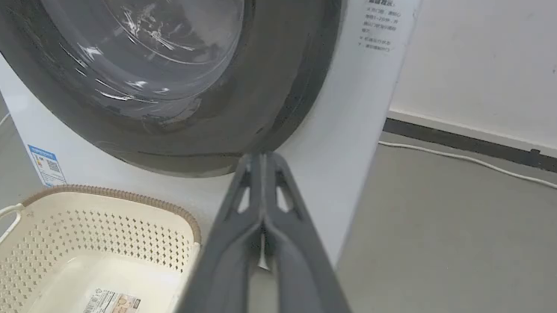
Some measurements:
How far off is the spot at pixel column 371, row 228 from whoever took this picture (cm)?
It's roughly 76.5 cm from the lens.
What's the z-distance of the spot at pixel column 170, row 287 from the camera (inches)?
Somewhere near 24.2 in.
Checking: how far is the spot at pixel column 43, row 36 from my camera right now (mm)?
It's roughly 457 mm from the lens.
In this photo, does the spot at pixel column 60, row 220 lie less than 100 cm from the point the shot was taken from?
yes
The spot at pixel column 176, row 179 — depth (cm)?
I'd say 56.5 cm.
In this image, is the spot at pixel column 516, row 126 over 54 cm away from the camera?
yes
